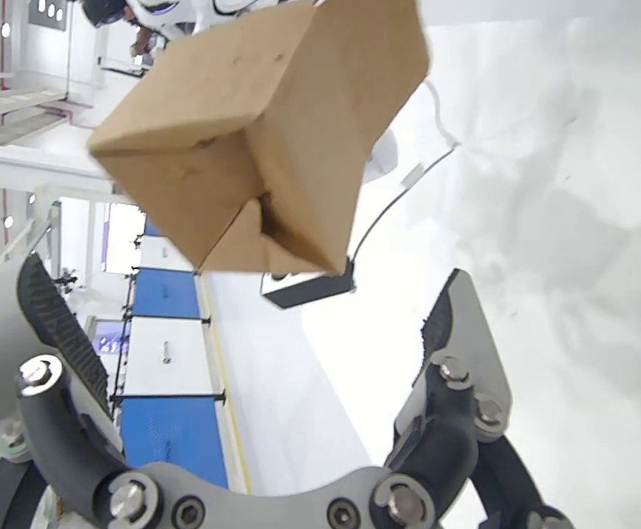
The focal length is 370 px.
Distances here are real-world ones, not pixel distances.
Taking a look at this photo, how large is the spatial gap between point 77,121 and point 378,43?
10.680 m

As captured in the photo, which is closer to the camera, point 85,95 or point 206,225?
point 206,225

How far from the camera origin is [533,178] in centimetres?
39.9

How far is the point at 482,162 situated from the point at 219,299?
425.8 cm

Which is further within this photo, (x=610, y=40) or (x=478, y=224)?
(x=478, y=224)

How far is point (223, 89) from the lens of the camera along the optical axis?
12.9 centimetres

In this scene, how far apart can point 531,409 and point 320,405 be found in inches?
72.55

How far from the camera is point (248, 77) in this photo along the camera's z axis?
129 mm

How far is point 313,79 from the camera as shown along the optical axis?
0.143m

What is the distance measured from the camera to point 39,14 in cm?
703.1

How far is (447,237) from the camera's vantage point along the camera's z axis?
0.491 metres

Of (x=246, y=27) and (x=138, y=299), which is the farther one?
(x=138, y=299)

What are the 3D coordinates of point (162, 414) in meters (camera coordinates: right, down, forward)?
(-1.488, 1.434, 3.291)

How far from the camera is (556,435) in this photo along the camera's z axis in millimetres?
352

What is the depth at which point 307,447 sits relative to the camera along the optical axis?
2.145 m

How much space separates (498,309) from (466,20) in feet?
4.835

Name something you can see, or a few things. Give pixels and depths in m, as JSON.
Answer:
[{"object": "carton", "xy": [263, 140], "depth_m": 0.123}]

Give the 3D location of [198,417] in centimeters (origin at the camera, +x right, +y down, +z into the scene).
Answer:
(-117.6, 149.7, 342.7)
